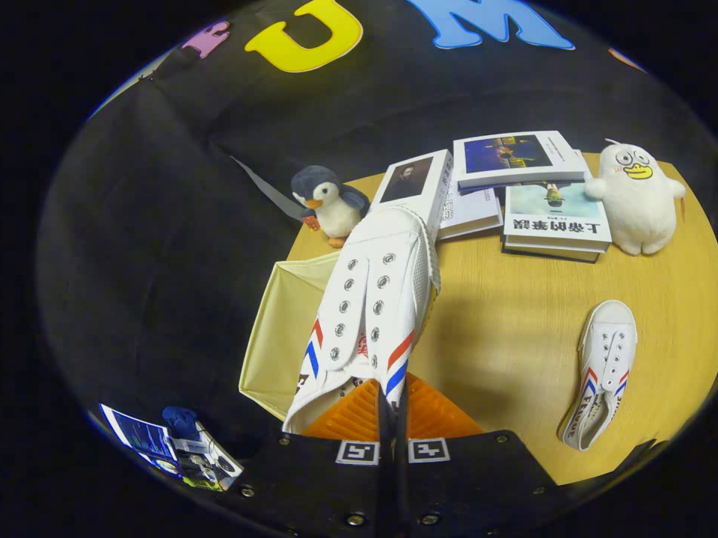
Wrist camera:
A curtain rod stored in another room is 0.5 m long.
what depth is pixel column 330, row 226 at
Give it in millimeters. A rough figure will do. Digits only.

570

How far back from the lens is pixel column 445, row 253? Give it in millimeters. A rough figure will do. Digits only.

436

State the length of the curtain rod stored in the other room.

The curtain rod is 0.5 m long.

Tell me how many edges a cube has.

A cube has 12 edges.

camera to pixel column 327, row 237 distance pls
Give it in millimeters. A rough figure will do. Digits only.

697

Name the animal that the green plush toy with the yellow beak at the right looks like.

The plush is white, not green; it looks like a duck.

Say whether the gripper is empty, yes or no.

No, it's holding a shoe.

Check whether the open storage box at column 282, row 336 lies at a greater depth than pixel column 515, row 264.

yes

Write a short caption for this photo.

Gripper holding a white sneaker above a wooden table

